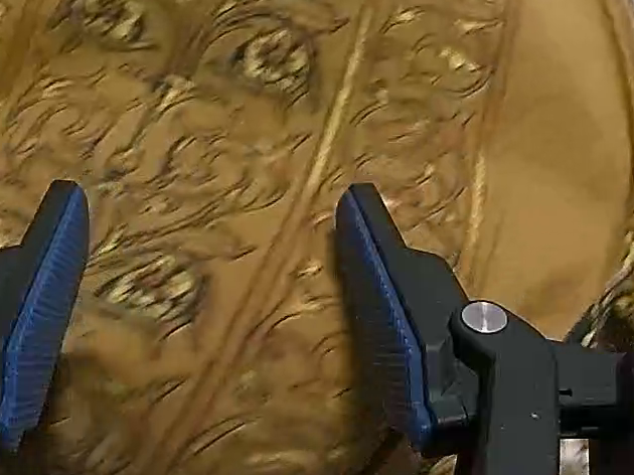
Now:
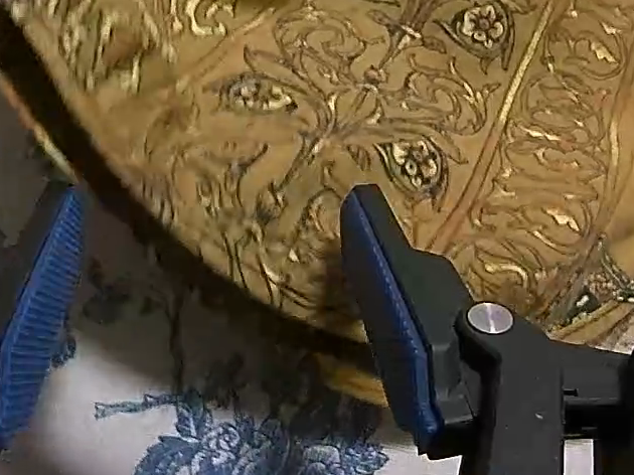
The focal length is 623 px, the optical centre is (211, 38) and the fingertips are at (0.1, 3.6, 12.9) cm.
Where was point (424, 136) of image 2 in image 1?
[173, 248]
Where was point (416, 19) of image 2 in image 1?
[183, 64]
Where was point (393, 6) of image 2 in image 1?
[153, 52]
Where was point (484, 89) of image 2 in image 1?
[286, 142]
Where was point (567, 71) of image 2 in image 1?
[406, 96]
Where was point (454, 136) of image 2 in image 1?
[233, 220]
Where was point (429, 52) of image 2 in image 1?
[205, 106]
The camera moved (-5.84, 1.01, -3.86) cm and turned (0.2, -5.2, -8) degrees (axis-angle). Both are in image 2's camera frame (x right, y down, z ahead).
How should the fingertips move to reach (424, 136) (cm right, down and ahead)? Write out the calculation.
Match in image 1: (173, 248)
Lens distortion: small
With the camera's turn undone = (173, 248) rotated by (-0.2, 5.2, 8) degrees = (200, 246)
Disparity in x = 200 - 424 = -224 px
Pixels from centre = 200 - 211 = -11 px
Depth = (focal length * move right - pixels from centre * move ahead) / disparity = (623 * (-5.84) - (-11) * (-3.86)) / (-224) = (-3638.32 - 42.46) / (-224) = -3680.78 / (-224) = 16.4 cm
Right of the camera ≈ 5.9 cm
Down from the camera ≈ 2.7 cm
From the fingertips = (right, down, depth) - fingertips = (5.9, 2.7, 16.4) - (0.1, 3.6, 12.9) = (5.8, -0.9, 3.5) cm
Is that point where the fingertips would close? no
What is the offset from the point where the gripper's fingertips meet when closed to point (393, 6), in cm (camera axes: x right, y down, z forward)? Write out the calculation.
Match in image 1: (153, 52)
Lens distortion: small
With the camera's turn undone = (153, 52) rotated by (-0.2, 5.2, 8) degrees = (208, 50)
Disparity in x = 208 - 393 = -185 px
Pixels from centre = 208 - 211 = -3 px
Depth = (focal length * move right - pixels from centre * move ahead) / disparity = (623 * (-5.84) - (-3) * (-3.86)) / (-185) = (-3638.32 - 11.58) / (-185) = -3649.9 / (-185) = 19.7 cm
Right of the camera ≈ 6.0 cm
Down from the camera ≈ -1.0 cm
From the fingertips = (right, down, depth) - fingertips = (6.0, -1.0, 19.7) - (0.1, 3.6, 12.9) = (5.9, -4.6, 6.8) cm
Is that point where the fingertips would close? no
